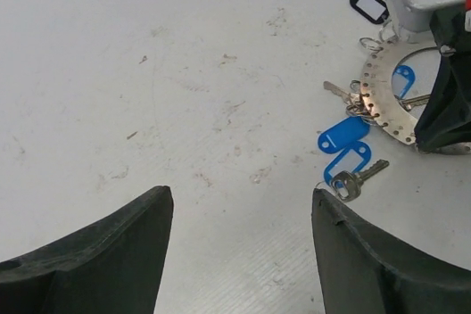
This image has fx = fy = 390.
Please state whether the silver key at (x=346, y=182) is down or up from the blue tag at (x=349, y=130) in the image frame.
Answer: Down.
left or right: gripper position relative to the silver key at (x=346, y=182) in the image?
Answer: Left.
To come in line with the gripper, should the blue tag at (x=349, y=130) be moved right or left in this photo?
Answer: Left.
